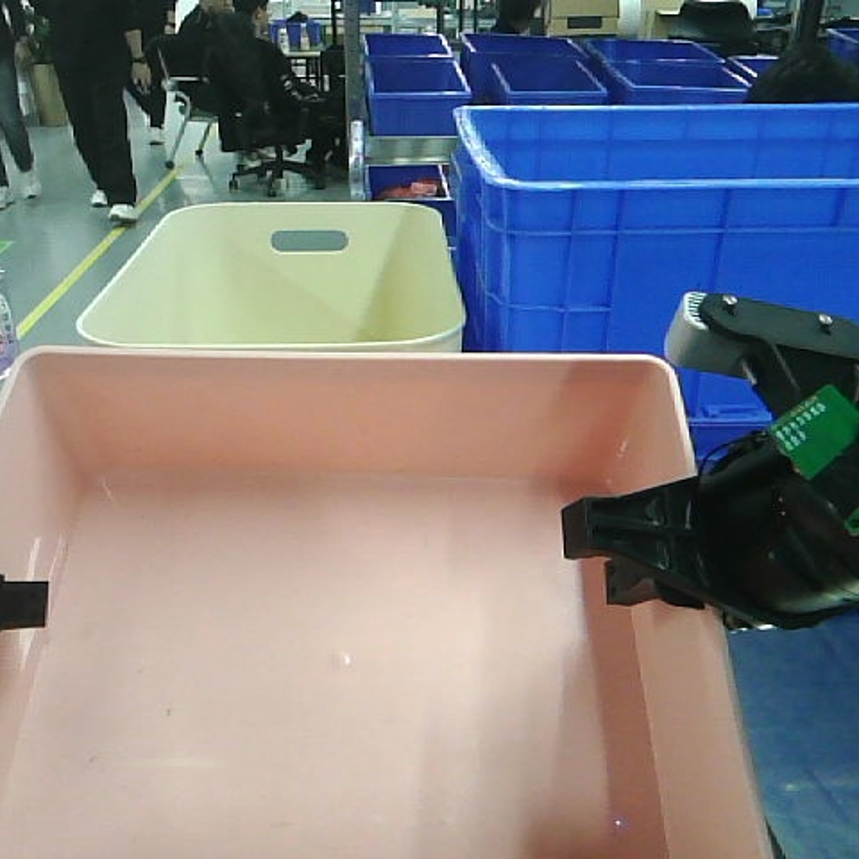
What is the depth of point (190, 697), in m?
0.43
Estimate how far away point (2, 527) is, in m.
0.41
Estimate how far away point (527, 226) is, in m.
0.54
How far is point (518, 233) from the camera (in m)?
0.54
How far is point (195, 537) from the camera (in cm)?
48.0
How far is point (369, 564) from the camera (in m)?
0.47
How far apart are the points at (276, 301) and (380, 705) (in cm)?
54.9
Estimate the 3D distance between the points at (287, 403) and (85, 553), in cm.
14.0
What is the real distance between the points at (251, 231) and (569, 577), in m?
0.54
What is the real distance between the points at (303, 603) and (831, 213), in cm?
39.4
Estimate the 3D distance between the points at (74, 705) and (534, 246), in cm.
36.3
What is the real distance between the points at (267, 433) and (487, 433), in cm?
11.9
